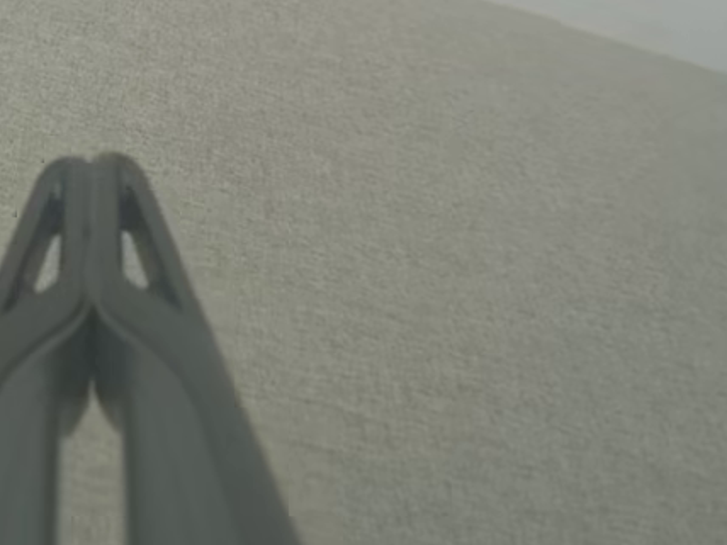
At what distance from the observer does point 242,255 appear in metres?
0.26

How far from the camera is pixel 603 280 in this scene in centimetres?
32.7

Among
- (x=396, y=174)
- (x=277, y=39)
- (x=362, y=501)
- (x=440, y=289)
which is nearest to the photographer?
(x=362, y=501)

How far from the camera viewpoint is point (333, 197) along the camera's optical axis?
0.964 ft

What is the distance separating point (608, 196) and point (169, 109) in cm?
18.2

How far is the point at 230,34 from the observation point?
0.34 meters

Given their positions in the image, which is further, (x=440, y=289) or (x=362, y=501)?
(x=440, y=289)

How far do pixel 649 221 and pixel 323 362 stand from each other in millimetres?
177

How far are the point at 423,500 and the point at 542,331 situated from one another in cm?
8.2

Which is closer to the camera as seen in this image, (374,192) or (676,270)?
(374,192)

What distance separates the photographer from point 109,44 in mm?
300

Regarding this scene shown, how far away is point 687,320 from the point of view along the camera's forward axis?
33.1 centimetres

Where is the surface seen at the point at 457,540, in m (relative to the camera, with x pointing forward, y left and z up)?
(0.233, -0.021, -0.065)

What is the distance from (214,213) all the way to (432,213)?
0.08m

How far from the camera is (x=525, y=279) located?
30.9 cm

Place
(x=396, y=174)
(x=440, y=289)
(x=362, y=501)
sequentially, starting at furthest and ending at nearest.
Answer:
(x=396, y=174), (x=440, y=289), (x=362, y=501)

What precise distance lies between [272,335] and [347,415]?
29 mm

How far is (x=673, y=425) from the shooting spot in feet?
0.96

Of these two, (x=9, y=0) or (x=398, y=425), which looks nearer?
(x=398, y=425)

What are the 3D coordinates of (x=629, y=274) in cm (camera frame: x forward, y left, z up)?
(33.6, -9.2, 0.2)

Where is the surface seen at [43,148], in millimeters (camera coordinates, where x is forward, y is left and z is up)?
(249, 100, 38)

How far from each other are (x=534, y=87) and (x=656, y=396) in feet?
0.56

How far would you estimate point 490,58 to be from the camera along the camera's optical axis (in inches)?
16.63
